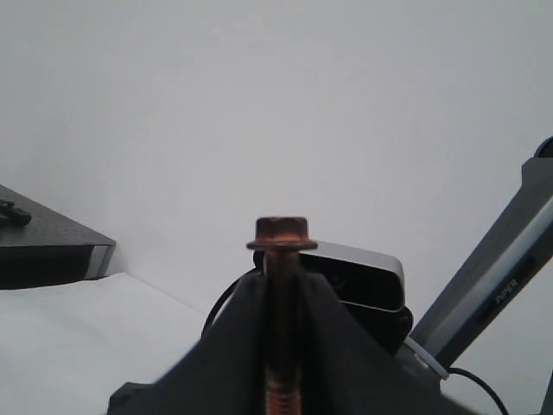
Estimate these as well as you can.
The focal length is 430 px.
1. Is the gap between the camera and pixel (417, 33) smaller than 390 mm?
no
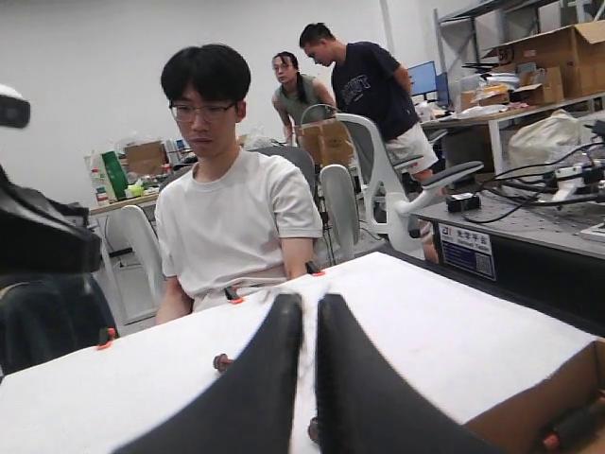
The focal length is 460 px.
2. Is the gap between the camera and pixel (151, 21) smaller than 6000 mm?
yes
